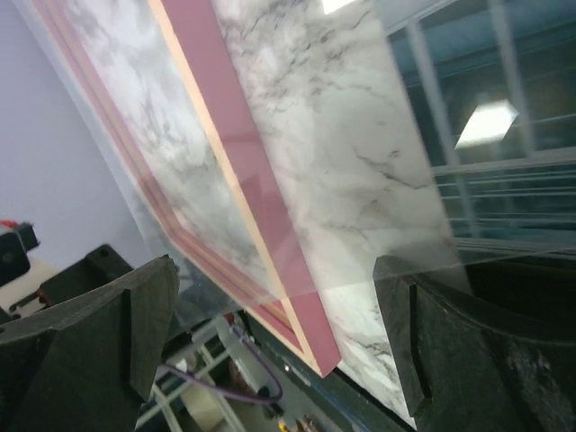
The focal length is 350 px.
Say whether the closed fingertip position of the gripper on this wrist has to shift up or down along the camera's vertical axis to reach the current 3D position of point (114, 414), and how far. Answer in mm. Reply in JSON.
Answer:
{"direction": "down", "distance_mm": 34}

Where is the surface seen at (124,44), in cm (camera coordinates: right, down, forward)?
(-12.5, -13.1, 26.4)

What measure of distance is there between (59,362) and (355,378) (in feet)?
0.773

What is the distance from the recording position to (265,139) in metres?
0.175

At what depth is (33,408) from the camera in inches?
2.63

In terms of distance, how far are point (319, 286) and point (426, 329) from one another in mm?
126

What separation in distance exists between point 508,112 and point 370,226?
0.076 metres

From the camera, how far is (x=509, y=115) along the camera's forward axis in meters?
0.077

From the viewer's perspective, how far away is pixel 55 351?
0.072 metres

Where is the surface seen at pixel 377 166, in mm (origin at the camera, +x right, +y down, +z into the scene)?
(30, -18, 124)

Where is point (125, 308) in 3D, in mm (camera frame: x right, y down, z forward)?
(-48, 26, 101)

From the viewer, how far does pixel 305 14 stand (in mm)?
111

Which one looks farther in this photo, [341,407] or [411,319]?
[341,407]

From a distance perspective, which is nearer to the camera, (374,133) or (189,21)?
(374,133)

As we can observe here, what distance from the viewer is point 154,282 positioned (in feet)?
0.400

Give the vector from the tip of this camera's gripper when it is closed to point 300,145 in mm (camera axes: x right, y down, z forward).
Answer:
(10, -51, 5)

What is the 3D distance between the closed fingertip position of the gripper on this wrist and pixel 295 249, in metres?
0.062

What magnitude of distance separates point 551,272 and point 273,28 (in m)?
0.116

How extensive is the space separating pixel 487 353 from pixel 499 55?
0.060 m

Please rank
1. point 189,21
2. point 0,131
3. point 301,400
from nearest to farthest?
point 189,21, point 301,400, point 0,131

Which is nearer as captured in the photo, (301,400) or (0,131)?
(301,400)

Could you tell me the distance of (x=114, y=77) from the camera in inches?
13.59

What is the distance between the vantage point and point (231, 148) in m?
0.171

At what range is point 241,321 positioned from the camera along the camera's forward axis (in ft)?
1.622

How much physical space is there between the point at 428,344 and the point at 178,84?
0.207 meters

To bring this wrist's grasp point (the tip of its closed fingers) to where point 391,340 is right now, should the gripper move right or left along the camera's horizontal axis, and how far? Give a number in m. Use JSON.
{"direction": "right", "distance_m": 0.043}

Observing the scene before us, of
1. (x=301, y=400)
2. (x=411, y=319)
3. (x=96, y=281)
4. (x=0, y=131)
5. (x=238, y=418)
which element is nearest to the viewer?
(x=411, y=319)
